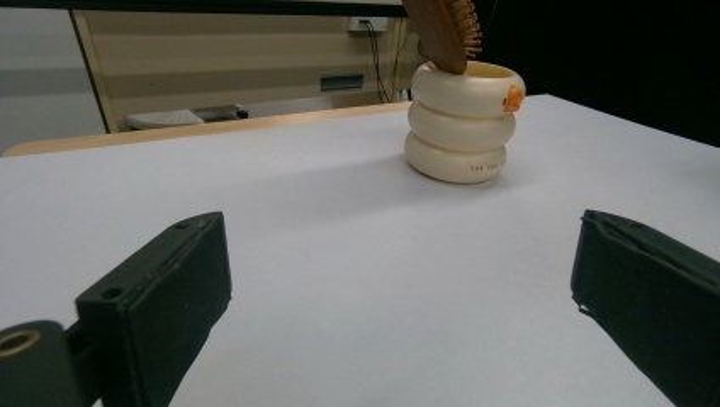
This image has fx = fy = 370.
Q1. The cup at (462, 121) — depth?
A1. around 32.0 cm

Q2. How far back from the lens is the brush at (445, 29)?
A2. around 28.1 cm

Q3. So which is further, point (58, 41) or point (537, 146)?
A3. point (58, 41)

Q4. Does point (542, 245) or point (651, 328) sit farther from the camera?
A4. point (542, 245)

Q5. Is it point (578, 223) or point (352, 65) that's closer to the camera?
A5. point (578, 223)

Q6. how far away is point (702, 121) from the camera in this shot
A6. around 109.6 cm

Q7. If you stretched a string from the brush at (445, 29) straight to the cup at (462, 121), how long would it be?
A7. around 7.7 cm

